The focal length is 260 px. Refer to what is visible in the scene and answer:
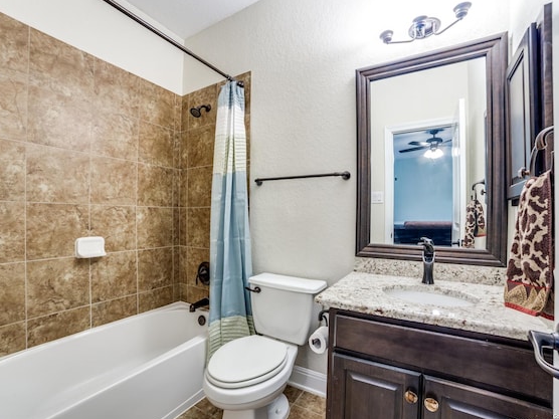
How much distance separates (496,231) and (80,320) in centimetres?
237

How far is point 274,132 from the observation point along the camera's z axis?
5.94ft

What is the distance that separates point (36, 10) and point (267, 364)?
2.30 m

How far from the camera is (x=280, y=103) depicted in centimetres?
179

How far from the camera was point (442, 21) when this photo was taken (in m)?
1.33

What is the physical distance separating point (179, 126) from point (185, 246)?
1052mm

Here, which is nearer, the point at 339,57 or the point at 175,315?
the point at 339,57

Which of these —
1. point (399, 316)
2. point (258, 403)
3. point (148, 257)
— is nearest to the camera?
point (399, 316)

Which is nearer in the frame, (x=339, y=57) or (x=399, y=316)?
(x=399, y=316)

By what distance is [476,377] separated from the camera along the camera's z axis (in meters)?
0.81

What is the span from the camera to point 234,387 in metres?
1.13

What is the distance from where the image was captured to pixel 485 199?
125 centimetres

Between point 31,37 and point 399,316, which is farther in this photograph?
point 31,37

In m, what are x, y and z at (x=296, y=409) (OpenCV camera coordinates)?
(0.09, 1.16, 1.53)

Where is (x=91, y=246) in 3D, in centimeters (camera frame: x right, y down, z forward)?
(-121, 24, 167)

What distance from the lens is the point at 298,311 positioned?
1488 millimetres

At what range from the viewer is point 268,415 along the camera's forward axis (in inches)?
54.4

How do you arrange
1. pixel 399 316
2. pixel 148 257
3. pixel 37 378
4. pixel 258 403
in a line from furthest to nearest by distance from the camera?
pixel 148 257 > pixel 37 378 > pixel 258 403 > pixel 399 316

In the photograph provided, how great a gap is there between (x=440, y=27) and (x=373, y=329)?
146 centimetres

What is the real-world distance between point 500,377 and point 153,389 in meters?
1.51

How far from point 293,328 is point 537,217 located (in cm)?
118

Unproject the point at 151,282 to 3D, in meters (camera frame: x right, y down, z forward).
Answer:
(-1.01, 0.58, 2.05)

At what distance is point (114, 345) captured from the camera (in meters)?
1.77
